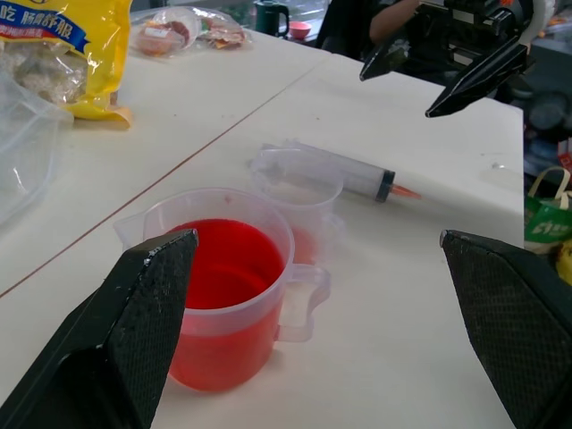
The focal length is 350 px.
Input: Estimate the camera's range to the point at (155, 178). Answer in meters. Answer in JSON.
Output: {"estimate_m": 0.383}
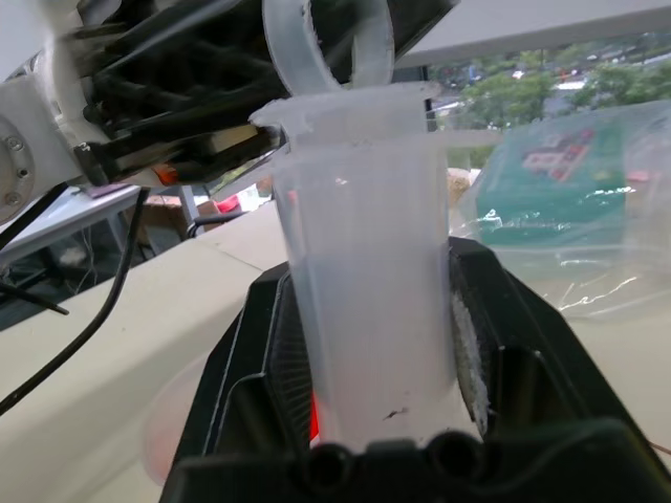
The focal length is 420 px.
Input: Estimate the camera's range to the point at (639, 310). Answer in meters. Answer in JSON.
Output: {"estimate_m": 0.317}
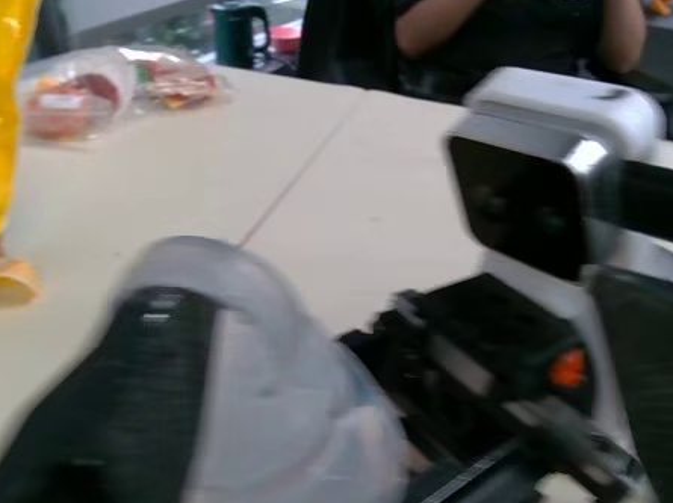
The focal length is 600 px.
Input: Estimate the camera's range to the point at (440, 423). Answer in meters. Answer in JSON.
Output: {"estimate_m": 0.159}
